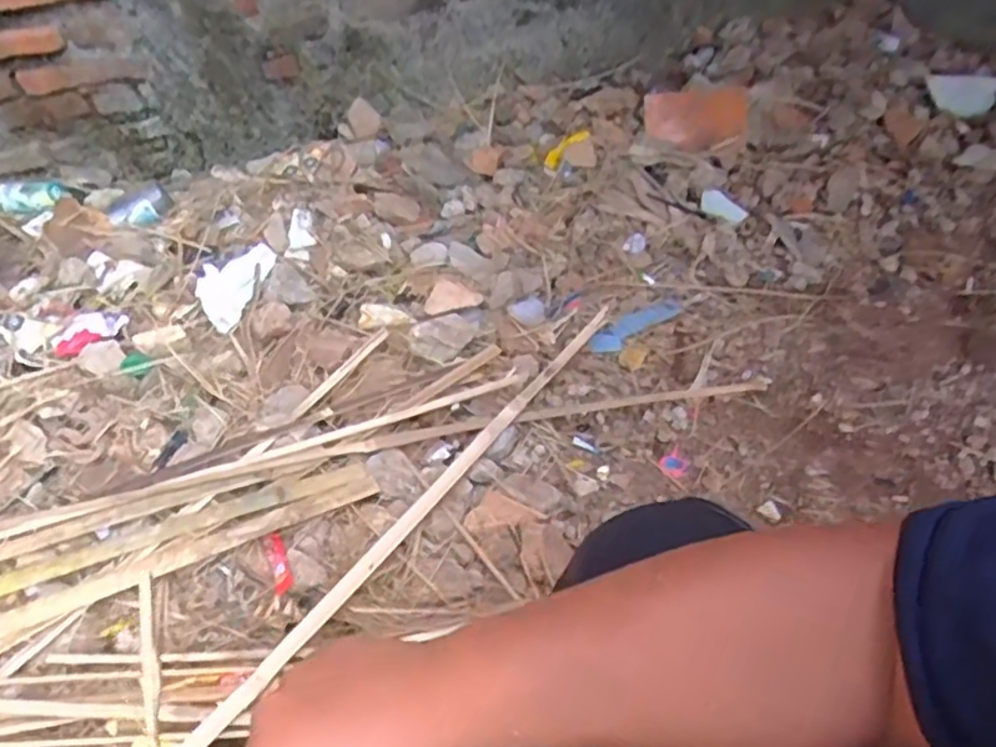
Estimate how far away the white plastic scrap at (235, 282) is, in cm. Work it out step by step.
Opposite edges: (264, 243), (212, 325)
Real span ≈ 15.8 cm
Span in the image = √((264 − 212)² + (325 − 243)²) = 97 px
Focal length ≈ 730 px
Distance from the camera = focal length × real span ÷ span in the image = 730 × 15.8 ÷ 97 = 118.9 cm
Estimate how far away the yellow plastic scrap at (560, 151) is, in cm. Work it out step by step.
Opposite edges: (545, 168), (585, 129)
Real span ≈ 11.5 cm
Span in the image = √((585 − 545)² + (168 − 129)²) = 56 px
Distance from the camera = focal length × real span ÷ span in the image = 730 × 11.5 ÷ 56 = 149.9 cm
